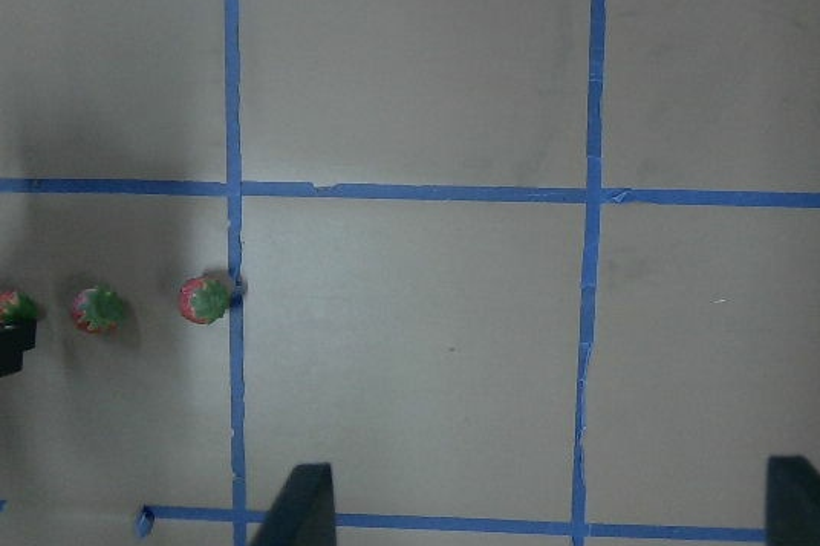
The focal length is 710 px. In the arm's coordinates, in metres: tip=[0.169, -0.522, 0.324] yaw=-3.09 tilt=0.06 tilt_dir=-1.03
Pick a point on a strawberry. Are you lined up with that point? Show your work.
Strawberry: pixel (205, 299)
Going straight down, the gripper lands at: (528, 281)
Error right in the picture ≈ -0.210 m
Error up in the picture ≈ -0.003 m
Picture right, in the arm's axes = (cos(yaw), sin(yaw)) = (cos(-3.09), sin(-3.09)) = (-0.999, -0.052)
Picture up, in the arm's axes = (-sin(yaw), cos(yaw)) = (0.052, -0.999)
Move = error right × picture right + error up × picture up = -0.210 × (-0.999, -0.052) + (-0.003) × (0.052, -0.999) = (0.210, 0.014) m
Goal = tip + move = (0.169, -0.522) + (0.210, 0.014) = (0.379, -0.508) m
Length of the move = √(0.210² + 0.014²) = 0.210 m
Lined up (within 0.02 m)? 0.210 ≥ 0.02, so no
